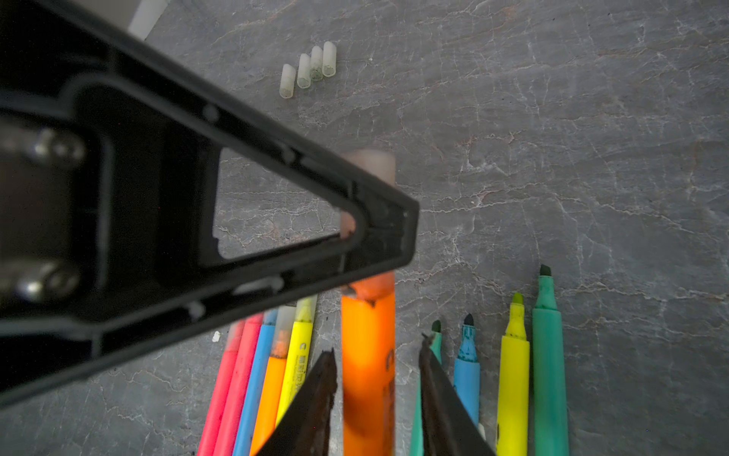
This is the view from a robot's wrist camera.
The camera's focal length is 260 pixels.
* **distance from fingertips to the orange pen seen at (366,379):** 0.7 inches
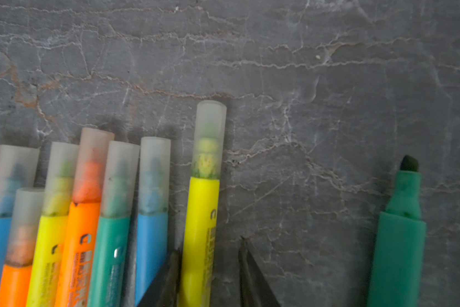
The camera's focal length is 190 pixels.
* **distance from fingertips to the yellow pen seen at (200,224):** 0.8 inches
